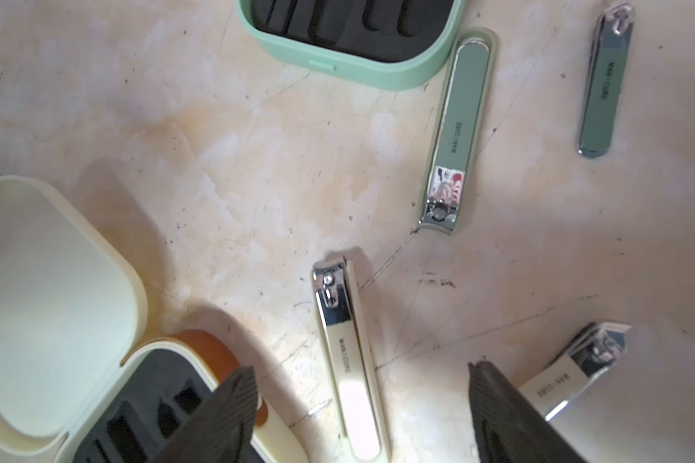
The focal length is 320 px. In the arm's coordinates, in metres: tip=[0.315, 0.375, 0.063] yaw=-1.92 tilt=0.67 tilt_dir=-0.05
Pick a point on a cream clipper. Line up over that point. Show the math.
Cream clipper: at (351, 375)
Spot straight below the gripper: (381, 354)
Error right in the image ≈ -0.012 m
Error up in the image ≈ -0.008 m
Image right, in the arm's axes = (cos(yaw), sin(yaw)) = (cos(-1.92), sin(-1.92)) = (-0.342, -0.940)
Image up, in the arm's axes = (-sin(yaw), cos(yaw)) = (0.940, -0.342)
Move = error right · image right + error up · image up = -0.012 · (-0.342, -0.940) + (-0.008) · (0.940, -0.342) = (-0.003, 0.014) m
New position = tip + move = (0.315, 0.375) + (-0.003, 0.014) = (0.312, 0.389) m
Distance to move = √((-0.003)² + 0.014²) = 0.014 m
Lined up to begin with (within 0.02 m)? 0.014 < 0.02, so yes
